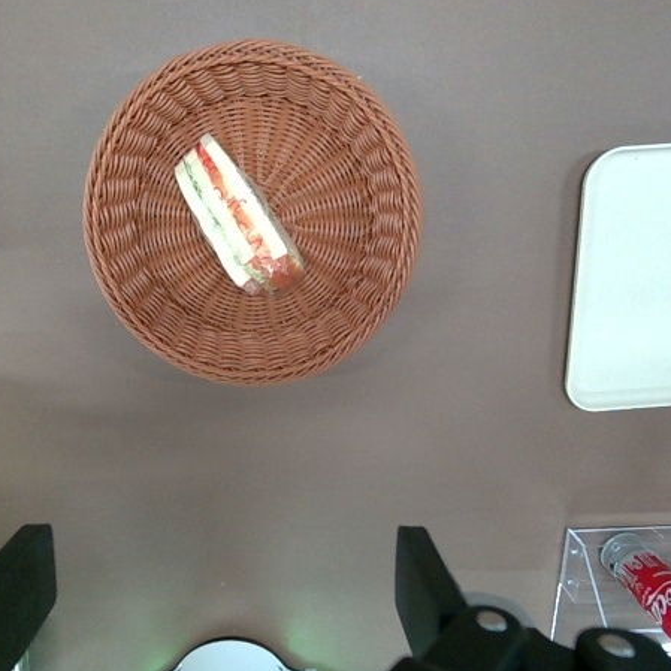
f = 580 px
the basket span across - 28.8 cm.
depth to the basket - 51.4 cm.
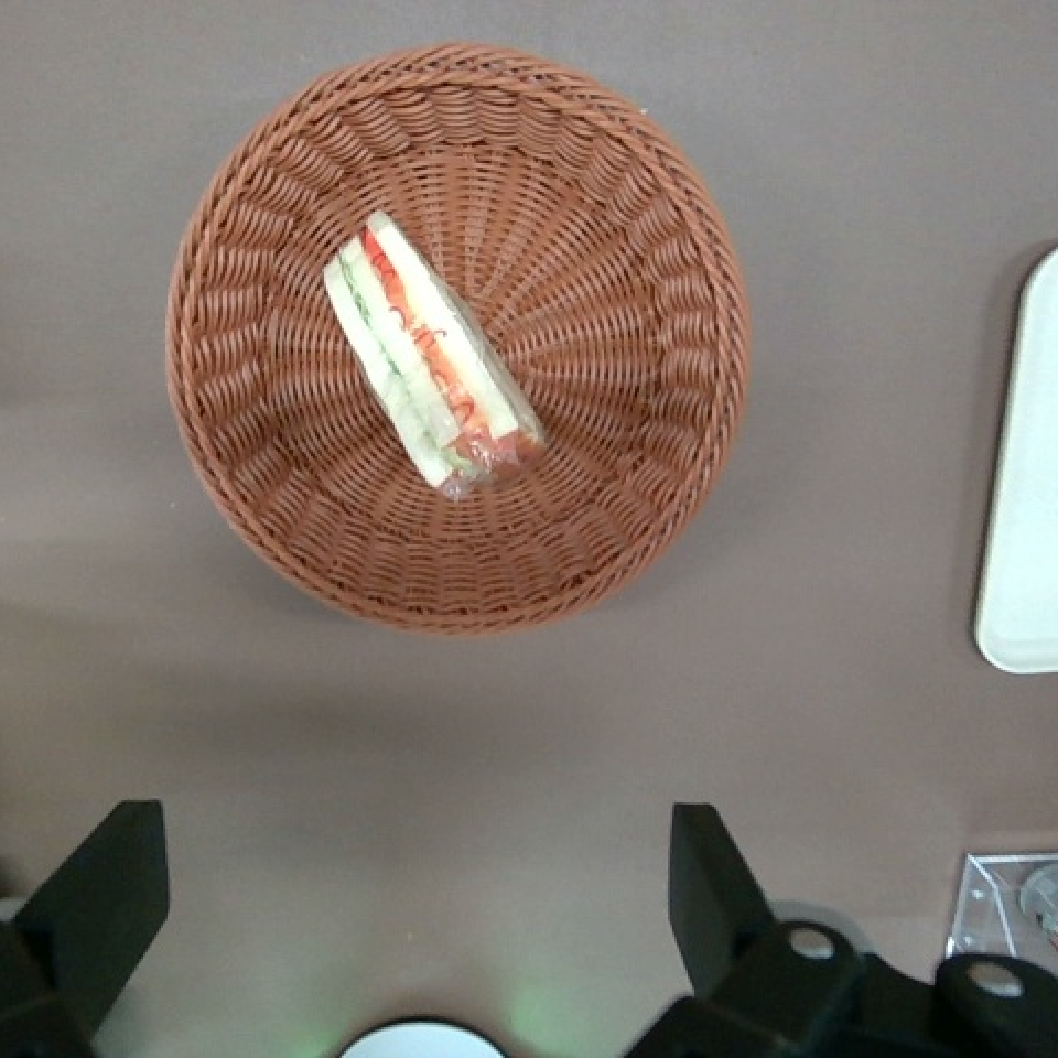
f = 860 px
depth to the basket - 44.2 cm.
